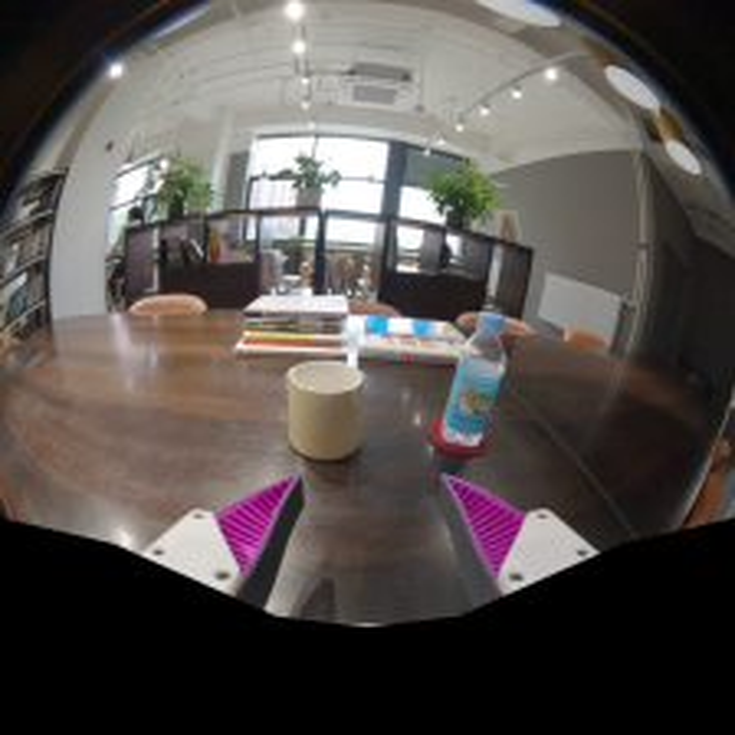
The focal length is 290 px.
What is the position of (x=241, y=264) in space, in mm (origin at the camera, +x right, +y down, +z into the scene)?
(-768, -618, 1533)

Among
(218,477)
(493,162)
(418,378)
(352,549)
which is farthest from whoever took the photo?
(493,162)

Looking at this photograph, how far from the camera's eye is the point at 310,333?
0.612 meters

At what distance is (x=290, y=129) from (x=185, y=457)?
6.703 m

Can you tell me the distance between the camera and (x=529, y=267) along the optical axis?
5.711ft

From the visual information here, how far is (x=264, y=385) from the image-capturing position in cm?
45.5

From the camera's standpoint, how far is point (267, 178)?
16.031 feet

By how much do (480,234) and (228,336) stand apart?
5.457 ft

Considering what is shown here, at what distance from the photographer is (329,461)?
0.315 meters

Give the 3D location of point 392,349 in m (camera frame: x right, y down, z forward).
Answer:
(0.049, -0.036, 0.596)

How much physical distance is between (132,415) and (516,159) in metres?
6.149

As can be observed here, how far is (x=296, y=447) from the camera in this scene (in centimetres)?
31.8

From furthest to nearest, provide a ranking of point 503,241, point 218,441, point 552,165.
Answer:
point 552,165, point 503,241, point 218,441

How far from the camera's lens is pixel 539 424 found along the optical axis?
1.369 feet

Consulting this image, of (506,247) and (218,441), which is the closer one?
(218,441)

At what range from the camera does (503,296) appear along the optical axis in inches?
80.65

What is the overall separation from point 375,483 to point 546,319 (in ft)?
13.639

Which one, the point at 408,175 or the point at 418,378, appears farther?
the point at 408,175

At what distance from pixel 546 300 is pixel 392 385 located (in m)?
4.039

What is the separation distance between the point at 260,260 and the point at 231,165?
207.65 inches

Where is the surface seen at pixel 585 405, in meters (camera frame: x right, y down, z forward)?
(0.479, 0.085, 0.493)

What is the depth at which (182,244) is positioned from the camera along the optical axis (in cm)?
146.6

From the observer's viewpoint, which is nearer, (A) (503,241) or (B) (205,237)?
(B) (205,237)
